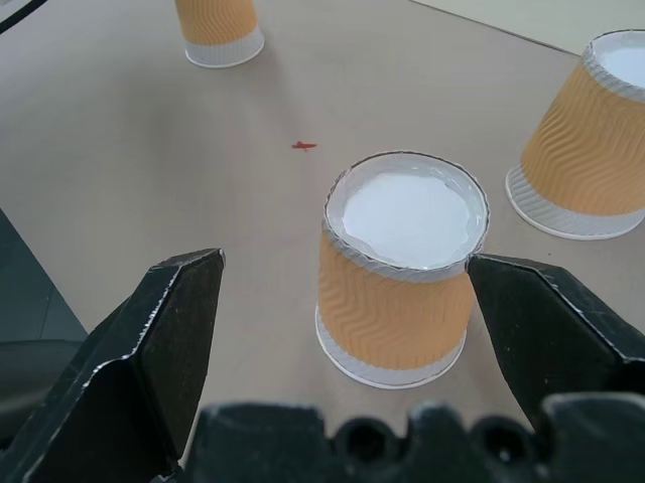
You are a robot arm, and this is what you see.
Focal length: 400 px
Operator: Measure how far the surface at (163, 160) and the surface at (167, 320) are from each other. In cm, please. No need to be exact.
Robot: 24 centimeters
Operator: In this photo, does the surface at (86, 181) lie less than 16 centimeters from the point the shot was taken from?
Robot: no
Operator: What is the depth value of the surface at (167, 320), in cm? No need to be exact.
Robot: 7 centimeters
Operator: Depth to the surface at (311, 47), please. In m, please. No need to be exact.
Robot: 0.37 meters
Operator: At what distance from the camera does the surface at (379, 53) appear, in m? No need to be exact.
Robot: 0.35 meters
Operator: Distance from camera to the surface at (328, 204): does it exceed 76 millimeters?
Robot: yes
